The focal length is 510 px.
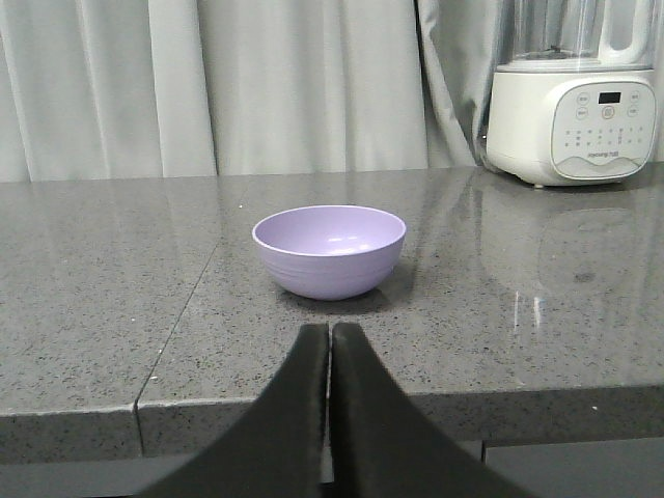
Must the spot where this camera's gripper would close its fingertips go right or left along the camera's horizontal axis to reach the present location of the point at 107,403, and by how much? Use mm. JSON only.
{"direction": "left", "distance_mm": 139}

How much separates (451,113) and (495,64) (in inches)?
4.16

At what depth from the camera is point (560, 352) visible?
0.36 metres

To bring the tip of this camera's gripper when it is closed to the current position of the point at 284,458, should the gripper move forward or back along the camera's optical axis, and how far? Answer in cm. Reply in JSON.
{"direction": "back", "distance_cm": 5.3}

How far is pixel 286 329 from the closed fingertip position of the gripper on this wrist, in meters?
0.29

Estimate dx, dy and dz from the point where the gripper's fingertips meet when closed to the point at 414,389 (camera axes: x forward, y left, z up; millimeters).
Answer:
(209, -53, -69)

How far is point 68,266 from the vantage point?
0.54 metres

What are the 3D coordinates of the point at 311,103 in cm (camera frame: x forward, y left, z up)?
(90.6, 3.4, 22.6)

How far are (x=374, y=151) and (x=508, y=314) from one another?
1.866ft

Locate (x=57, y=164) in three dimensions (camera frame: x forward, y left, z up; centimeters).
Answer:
(91.9, 48.1, 12.0)

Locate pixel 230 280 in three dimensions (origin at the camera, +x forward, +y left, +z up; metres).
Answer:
(0.494, 0.096, -0.046)

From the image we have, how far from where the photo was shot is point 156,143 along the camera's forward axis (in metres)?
0.92

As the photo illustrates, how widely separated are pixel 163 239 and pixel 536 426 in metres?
0.45

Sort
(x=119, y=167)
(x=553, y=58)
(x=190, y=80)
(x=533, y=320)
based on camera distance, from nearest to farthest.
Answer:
(x=533, y=320) < (x=553, y=58) < (x=190, y=80) < (x=119, y=167)

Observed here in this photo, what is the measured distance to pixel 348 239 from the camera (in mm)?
506

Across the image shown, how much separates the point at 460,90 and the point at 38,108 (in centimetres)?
72.9

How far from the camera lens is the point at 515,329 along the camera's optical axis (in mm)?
395

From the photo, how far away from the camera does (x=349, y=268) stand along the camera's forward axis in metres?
0.40

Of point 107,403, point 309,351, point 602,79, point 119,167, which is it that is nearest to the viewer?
point 309,351

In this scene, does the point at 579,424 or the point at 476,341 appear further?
the point at 476,341

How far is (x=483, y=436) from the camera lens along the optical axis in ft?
1.12

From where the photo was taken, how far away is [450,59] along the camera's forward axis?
917 mm

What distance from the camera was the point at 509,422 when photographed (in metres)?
0.34

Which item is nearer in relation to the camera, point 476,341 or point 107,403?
point 107,403

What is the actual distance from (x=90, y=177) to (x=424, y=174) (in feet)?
1.94

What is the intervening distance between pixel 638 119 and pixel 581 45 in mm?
138

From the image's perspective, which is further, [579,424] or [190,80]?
[190,80]
